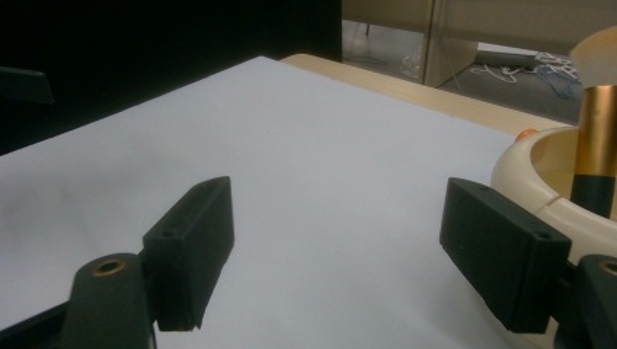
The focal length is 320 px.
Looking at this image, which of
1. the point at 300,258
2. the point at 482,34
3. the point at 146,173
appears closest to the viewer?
the point at 300,258

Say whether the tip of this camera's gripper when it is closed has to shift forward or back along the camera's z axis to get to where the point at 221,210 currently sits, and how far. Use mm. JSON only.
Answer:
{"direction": "back", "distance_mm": 24}

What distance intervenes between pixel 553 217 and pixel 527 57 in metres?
2.48

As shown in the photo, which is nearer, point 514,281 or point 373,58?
point 514,281

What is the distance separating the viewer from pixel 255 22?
40.88 inches

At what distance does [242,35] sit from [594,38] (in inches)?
39.35

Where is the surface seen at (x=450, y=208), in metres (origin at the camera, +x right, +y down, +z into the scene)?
(0.043, 0.010, 0.095)

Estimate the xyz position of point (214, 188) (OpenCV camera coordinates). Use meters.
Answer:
(-0.026, 0.004, 0.089)

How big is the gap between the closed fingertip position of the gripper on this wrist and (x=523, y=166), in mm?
111

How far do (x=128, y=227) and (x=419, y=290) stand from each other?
25.8cm

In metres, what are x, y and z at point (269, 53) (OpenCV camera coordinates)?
(-0.134, -0.440, 1.133)

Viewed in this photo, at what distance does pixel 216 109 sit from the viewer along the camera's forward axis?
1.515 feet

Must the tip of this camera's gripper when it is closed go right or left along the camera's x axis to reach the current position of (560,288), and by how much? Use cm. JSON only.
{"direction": "right", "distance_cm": 4.4}

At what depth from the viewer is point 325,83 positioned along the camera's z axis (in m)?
0.49

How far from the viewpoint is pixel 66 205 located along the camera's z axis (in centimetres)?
32.7

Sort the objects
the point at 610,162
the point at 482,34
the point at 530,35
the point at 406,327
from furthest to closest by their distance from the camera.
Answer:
the point at 482,34 > the point at 530,35 > the point at 406,327 > the point at 610,162

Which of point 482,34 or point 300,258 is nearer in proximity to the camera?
point 300,258

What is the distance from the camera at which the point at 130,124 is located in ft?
1.49

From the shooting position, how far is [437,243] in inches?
9.71

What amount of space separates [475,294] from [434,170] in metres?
0.13

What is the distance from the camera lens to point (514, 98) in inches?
70.94

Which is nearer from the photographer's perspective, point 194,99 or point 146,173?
point 146,173

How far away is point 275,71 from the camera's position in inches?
21.61

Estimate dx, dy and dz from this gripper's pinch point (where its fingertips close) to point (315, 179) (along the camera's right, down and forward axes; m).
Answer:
(-0.001, -0.004, 0.208)

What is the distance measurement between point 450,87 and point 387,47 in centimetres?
82.9

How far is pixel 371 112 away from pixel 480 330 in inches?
11.02

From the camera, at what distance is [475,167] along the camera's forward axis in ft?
1.01
